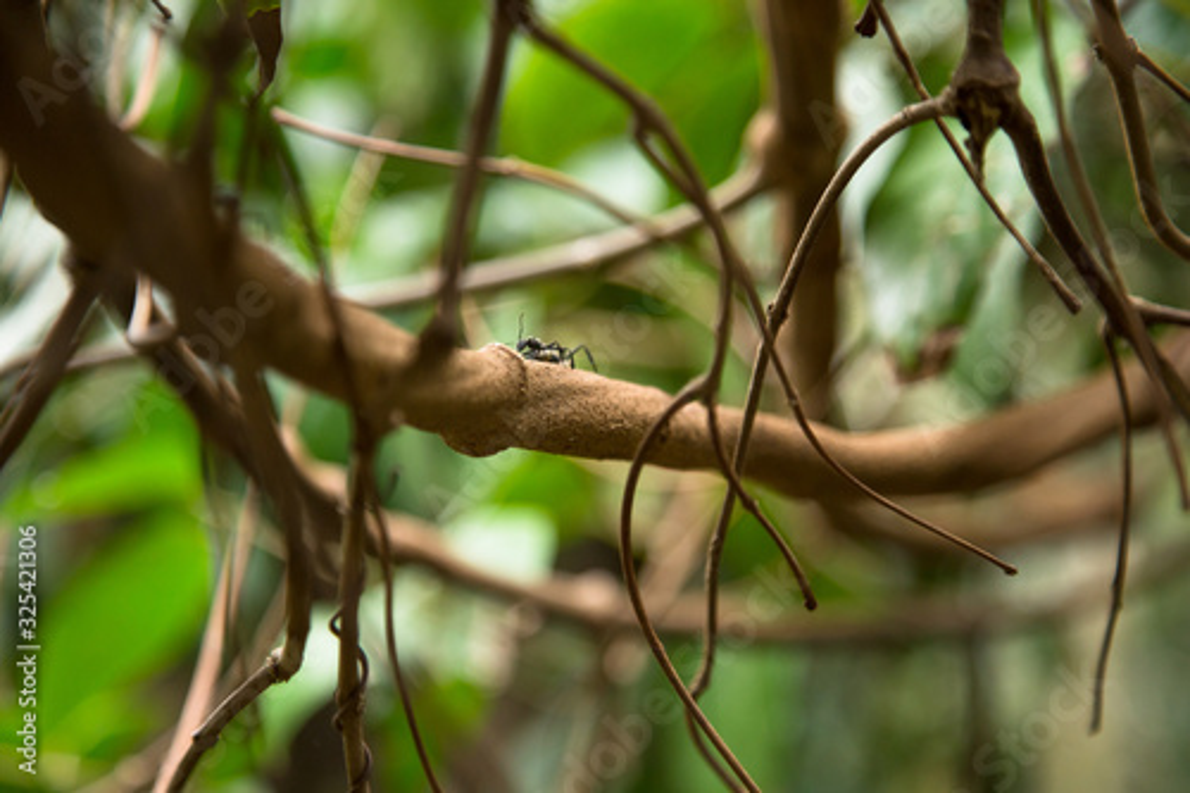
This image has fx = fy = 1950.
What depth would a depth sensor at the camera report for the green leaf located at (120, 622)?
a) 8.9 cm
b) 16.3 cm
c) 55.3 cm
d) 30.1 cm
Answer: c) 55.3 cm
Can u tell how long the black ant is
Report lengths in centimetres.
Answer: 1.5 cm
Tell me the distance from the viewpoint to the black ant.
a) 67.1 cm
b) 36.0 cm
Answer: b) 36.0 cm
